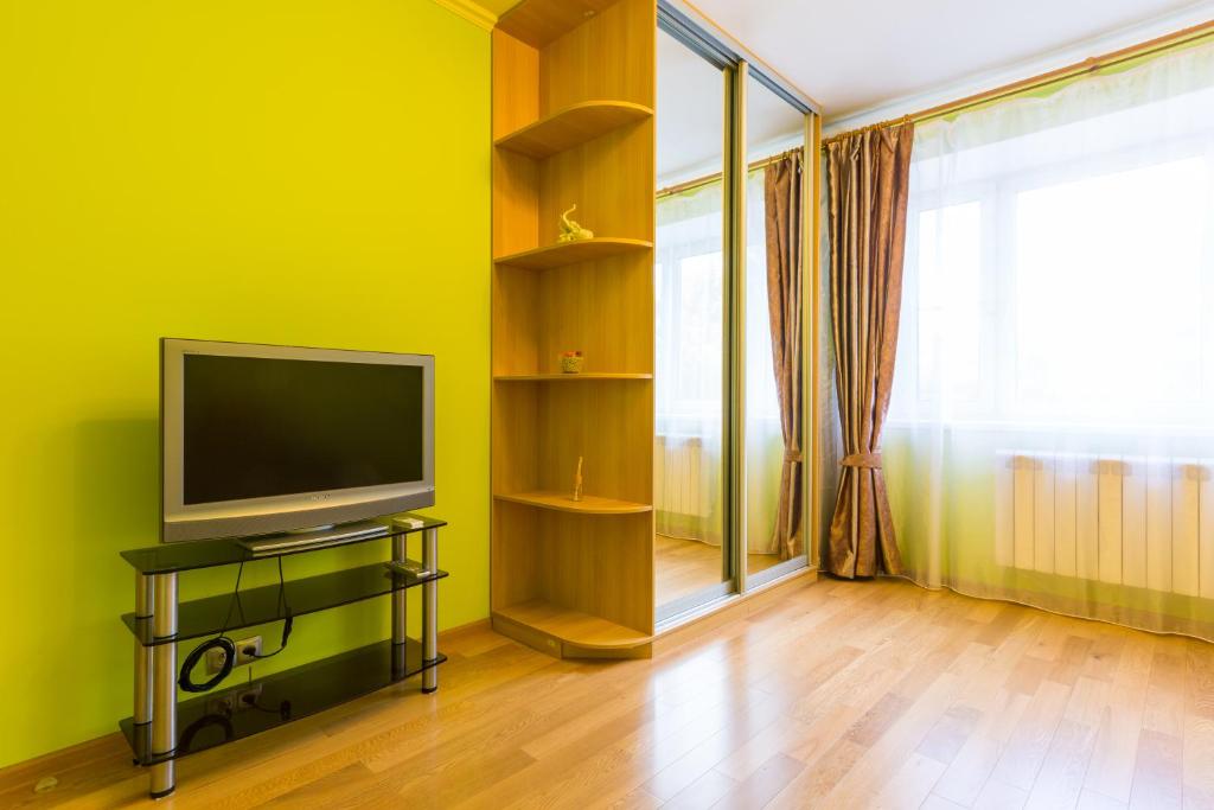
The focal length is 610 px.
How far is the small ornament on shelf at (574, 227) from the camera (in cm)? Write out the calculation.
Endpoints: (576, 204), (576, 242)
Real size ≈ 15.1 cm
Apparent size = 242 - 204 = 38 px
Distance = focal length · real size / apparent size = 610 · 15.1 / 38 = 242.4 cm
